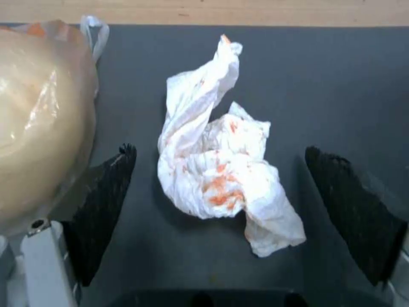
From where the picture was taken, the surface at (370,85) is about 14.7 cm away.
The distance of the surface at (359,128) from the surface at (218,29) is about 12.4 cm.
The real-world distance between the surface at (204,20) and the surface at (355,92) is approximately 13.3 cm.
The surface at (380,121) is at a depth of 13.2 cm.
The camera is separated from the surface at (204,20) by 19.6 cm.
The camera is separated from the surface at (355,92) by 14.4 cm.
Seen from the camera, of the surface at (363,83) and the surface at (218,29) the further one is the surface at (218,29).
